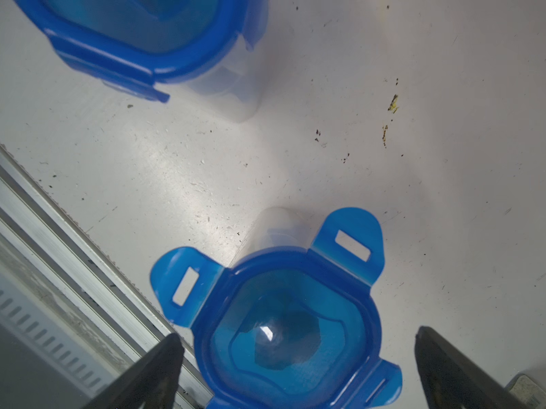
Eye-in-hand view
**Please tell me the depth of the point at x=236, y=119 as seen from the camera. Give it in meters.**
Its depth is about 0.219 meters.

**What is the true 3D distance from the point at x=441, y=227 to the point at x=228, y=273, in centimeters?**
Just about 25.1 centimeters.

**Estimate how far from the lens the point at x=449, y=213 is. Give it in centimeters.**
About 24.2 centimeters from the camera.

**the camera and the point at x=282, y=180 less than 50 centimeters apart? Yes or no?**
Yes.

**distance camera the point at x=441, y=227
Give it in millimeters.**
I'd estimate 244 millimeters.

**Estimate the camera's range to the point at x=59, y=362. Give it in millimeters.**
263 millimeters or so.

